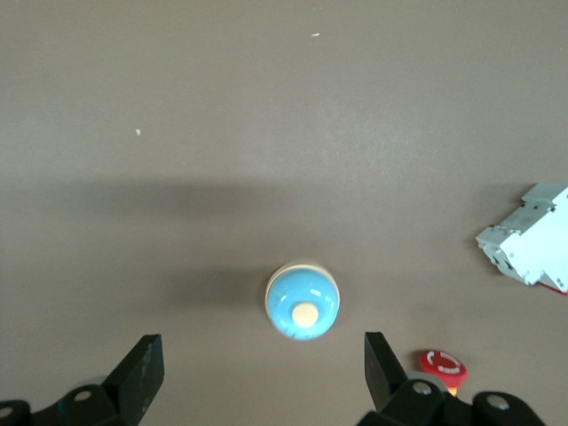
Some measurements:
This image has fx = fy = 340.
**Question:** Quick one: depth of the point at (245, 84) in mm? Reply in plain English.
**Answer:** The camera is 283 millimeters from the point at (245, 84).

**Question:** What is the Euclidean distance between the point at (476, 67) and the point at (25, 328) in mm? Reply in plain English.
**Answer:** Just about 453 millimeters.

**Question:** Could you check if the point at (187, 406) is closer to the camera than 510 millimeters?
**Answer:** Yes.

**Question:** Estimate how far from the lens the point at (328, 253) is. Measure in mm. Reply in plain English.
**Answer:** Somewhere near 301 millimeters.

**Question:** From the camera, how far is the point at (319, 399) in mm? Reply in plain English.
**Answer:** Its depth is about 317 millimeters.

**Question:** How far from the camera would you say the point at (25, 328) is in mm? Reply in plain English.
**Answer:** That's 307 millimeters.

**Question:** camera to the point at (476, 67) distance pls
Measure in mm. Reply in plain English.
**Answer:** The camera is 282 millimeters from the point at (476, 67).

